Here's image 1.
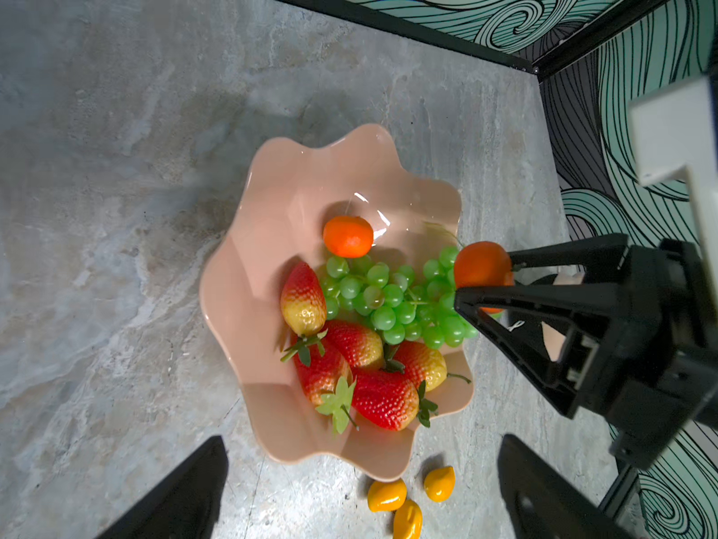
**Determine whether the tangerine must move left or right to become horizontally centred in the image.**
left

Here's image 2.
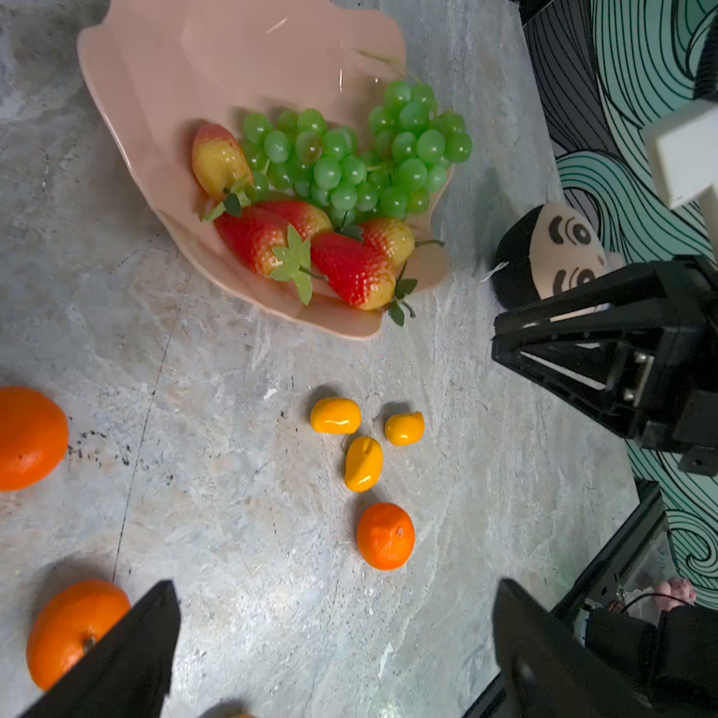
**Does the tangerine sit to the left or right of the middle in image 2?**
left

